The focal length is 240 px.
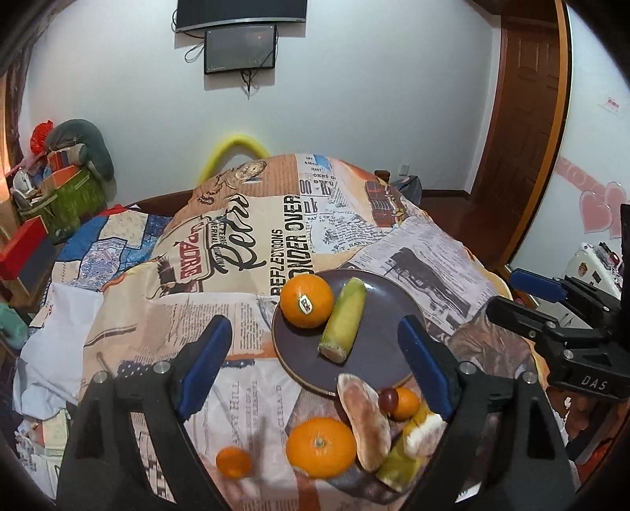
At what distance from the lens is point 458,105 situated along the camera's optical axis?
1489 mm

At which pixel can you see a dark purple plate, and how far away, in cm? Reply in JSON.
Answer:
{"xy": [386, 307], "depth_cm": 31.9}

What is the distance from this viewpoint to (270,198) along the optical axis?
0.58m

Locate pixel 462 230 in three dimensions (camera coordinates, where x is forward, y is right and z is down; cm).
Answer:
(171.3, 119.8, -19.0)

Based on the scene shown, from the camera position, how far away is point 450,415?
2.14 inches

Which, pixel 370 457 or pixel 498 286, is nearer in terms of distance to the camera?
pixel 370 457

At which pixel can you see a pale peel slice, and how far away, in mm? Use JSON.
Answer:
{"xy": [364, 421], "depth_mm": 179}

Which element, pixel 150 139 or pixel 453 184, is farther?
pixel 453 184

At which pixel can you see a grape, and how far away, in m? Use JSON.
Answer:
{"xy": [388, 398], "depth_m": 0.188}

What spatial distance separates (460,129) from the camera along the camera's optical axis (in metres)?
1.65

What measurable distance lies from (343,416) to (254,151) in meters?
1.48

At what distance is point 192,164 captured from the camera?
4.316ft

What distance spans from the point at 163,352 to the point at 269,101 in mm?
1426

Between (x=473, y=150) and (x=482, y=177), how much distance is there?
0.28 m

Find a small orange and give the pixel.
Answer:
(232, 462)

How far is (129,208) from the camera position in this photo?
770mm

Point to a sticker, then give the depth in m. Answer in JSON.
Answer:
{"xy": [306, 300], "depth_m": 0.269}

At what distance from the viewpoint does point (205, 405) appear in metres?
0.19

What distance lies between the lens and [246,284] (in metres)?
0.34

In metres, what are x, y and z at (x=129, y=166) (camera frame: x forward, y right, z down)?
(1.147, -1.203, -0.566)

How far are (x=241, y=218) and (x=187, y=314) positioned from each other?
285mm

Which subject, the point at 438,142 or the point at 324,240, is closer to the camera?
the point at 324,240
